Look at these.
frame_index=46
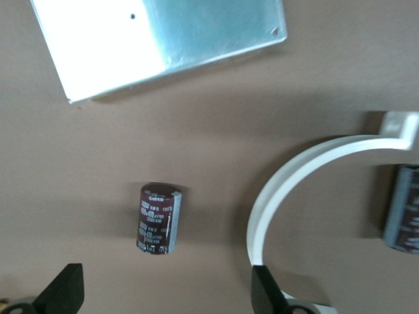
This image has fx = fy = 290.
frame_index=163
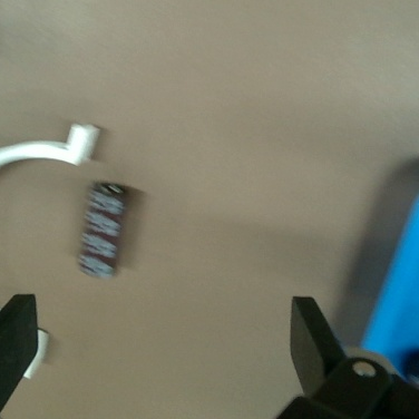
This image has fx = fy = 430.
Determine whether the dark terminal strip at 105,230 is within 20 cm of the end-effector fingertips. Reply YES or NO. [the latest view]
YES
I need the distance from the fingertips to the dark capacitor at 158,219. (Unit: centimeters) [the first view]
4.7 cm
